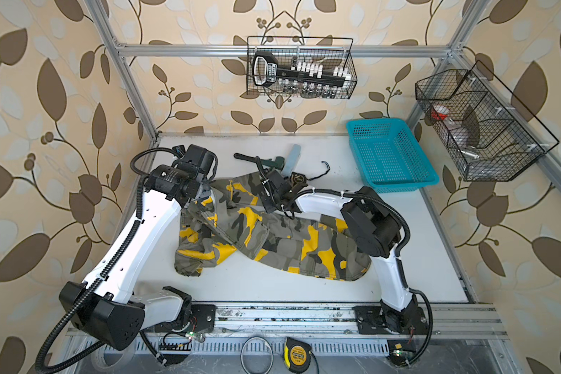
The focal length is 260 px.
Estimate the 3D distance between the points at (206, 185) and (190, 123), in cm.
62.0
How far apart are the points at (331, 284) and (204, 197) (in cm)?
49.1
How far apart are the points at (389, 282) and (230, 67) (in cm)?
85.8
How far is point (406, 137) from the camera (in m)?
1.105
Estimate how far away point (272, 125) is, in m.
1.242
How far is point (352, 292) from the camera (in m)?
0.819
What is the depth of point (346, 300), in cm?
79.1
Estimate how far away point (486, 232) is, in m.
0.814
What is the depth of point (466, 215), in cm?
88.9
